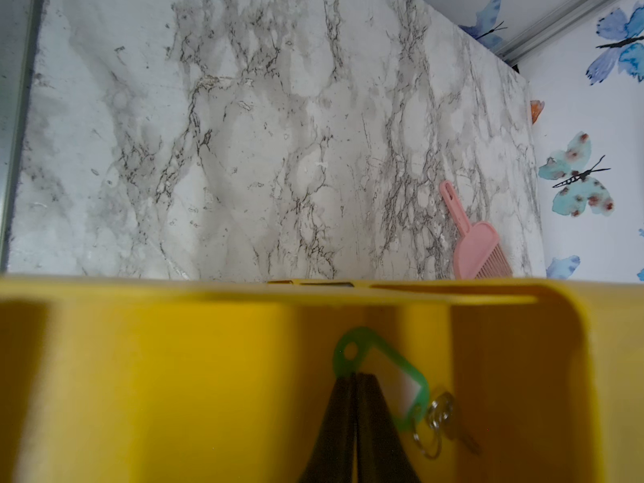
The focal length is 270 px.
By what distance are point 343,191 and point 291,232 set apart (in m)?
0.073

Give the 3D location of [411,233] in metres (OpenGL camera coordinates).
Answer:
(0.113, 0.010, -0.330)

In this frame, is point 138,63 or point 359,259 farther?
point 359,259

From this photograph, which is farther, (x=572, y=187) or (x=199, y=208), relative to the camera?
(x=572, y=187)

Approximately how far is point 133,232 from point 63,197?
0.042m

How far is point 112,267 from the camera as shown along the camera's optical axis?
199 mm

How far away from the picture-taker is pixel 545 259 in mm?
502

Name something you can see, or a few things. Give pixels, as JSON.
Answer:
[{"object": "green tag", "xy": [403, 389]}, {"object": "silver key", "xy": [447, 418]}, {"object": "ring", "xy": [422, 443]}, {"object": "open drawer", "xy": [170, 376]}]

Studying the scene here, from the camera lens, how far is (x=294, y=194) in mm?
264

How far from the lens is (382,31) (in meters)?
0.342

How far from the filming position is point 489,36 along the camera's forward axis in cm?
51.1

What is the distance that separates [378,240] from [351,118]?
0.435 feet

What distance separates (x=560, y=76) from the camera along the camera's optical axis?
47.9 centimetres

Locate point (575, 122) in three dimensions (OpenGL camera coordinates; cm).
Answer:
(47.8, 20.8, -46.0)

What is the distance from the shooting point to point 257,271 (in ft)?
0.790

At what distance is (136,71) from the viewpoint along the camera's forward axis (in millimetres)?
217

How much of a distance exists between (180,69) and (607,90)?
0.648m

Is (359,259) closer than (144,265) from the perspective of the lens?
No
